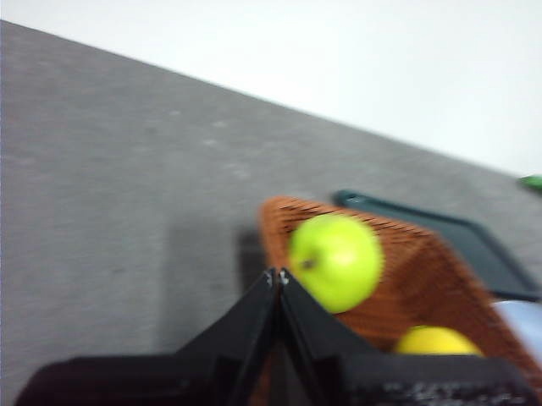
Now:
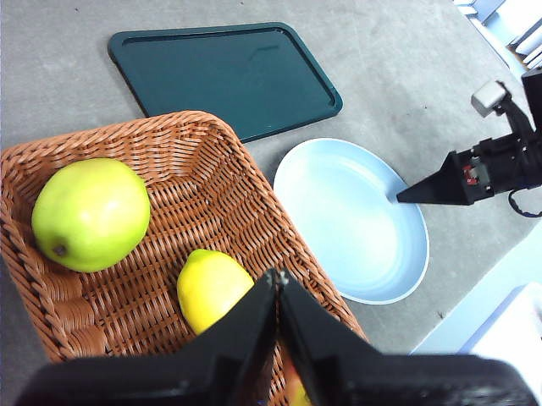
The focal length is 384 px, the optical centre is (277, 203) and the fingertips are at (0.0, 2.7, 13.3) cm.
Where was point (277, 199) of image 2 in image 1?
[497, 312]
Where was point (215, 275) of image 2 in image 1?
[444, 344]
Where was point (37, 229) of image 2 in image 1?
[296, 240]
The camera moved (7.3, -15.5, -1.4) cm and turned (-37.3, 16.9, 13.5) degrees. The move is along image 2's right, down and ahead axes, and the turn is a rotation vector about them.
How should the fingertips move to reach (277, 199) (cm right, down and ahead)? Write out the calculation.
Match in image 1: (497, 312)
Lens distortion: small
With the camera's turn undone = (497, 312) rotated by (37.3, -16.9, -13.5) degrees = (361, 14)
Parallax in y = 14 - 199 = -185 px
Pixels from centre = 14 - 203 = -189 px
Depth = (focal length * move down - pixels from centre * move ahead) / parallax = (384 * (-15.5) - (-189) * (-1.4)) / (-185) = (-5952 - 264.6) / (-185) = -6216.6 / (-185) = 33.6 cm
Right of the camera = (x - centre x) * depth / focal length = (277 - 277) * 33.6 / 384 = 0.0 cm
Down from the camera = (y - centre y) * depth / focal length = (199 - 203) * 33.6 / 384 = -0.4 cm
From the fingertips = (right, down, depth) - fingertips = (0.0, -0.4, 33.6) - (0.0, 2.7, 13.3) = (0.0, -3.1, 20.3) cm
Is that point where the fingertips would close? no
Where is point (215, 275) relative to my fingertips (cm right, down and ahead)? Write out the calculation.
Match in image 1: (444, 344)
Lens distortion: small
With the camera's turn undone = (444, 344) rotated by (37.3, -16.9, -13.5) degrees = (316, 57)
Parallax in y = 57 - 275 = -218 px
Pixels from centre = 57 - 203 = -146 px
Depth = (focal length * move down - pixels from centre * move ahead) / parallax = (384 * (-15.5) - (-146) * (-1.4)) / (-218) = (-5952 - 204.4) / (-218) = -6156.4 / (-218) = 28.2 cm
Right of the camera = (x - centre x) * depth / focal length = (215 - 277) * 28.2 / 384 = -4.6 cm
Down from the camera = (y - centre y) * depth / focal length = (275 - 203) * 28.2 / 384 = 5.3 cm
From the fingertips = (right, down, depth) - fingertips = (-4.6, 5.3, 28.2) - (0.0, 2.7, 13.3) = (-4.6, 2.6, 14.9) cm
Is that point where the fingertips would close? no
